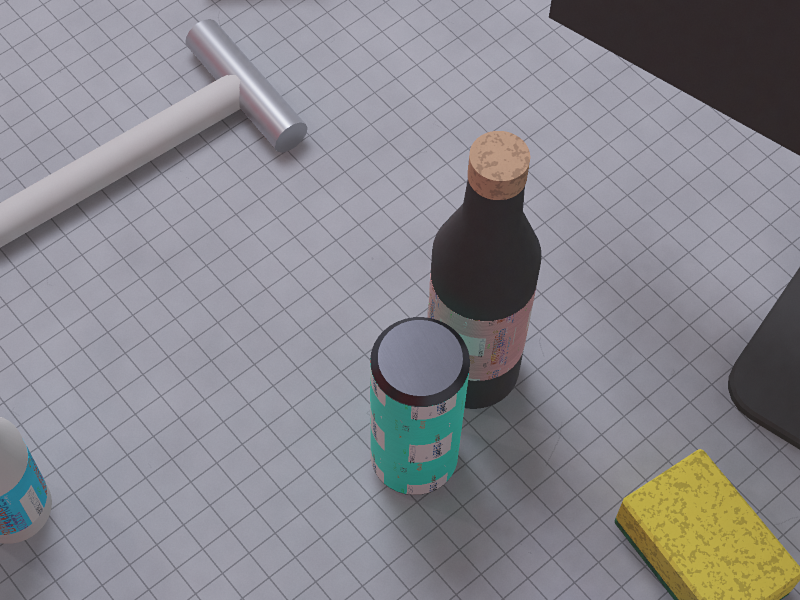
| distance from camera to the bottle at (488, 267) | 76.9 centimeters. |
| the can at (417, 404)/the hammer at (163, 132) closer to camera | The can. |
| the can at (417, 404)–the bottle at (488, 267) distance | 8.1 centimeters. |
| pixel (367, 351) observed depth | 92.3 centimeters. |
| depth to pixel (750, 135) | 100.9 centimeters. |
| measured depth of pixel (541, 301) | 94.2 centimeters. |
